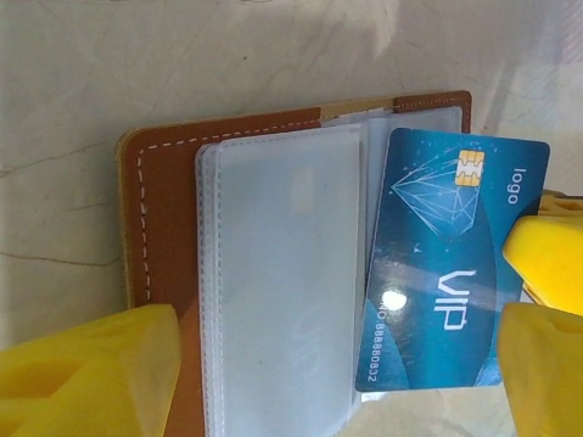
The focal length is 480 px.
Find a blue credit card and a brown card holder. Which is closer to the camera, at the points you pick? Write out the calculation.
Blue credit card: pixel (455, 190), depth ≈ 14.6 cm
Brown card holder: pixel (155, 156), depth ≈ 9.1 cm
Depths: 9.1 < 14.6
Closer to the camera: brown card holder
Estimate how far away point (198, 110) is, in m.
0.11
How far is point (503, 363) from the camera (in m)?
0.09
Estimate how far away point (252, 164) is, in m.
0.11
